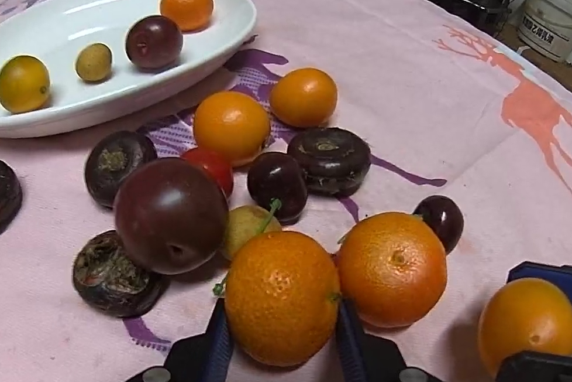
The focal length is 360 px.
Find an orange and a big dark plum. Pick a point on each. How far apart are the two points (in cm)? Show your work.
Orange: pixel (281, 297), depth ~ 10.1 cm
Big dark plum: pixel (170, 217), depth ~ 11.0 cm
Offset across the image ~ 4.2 cm
Depth offset = 11.0 - 10.1 = 0.9 cm
Distance = sqrt(offset across the image**2 + depth offset**2) = sqrt(4.2**2 + 0.9**2) = 4.3 cm
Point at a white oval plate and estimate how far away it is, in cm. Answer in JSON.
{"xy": [66, 29], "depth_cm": 25.7}
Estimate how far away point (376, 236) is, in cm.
12.2
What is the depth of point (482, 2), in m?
0.788
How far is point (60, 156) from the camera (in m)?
0.171
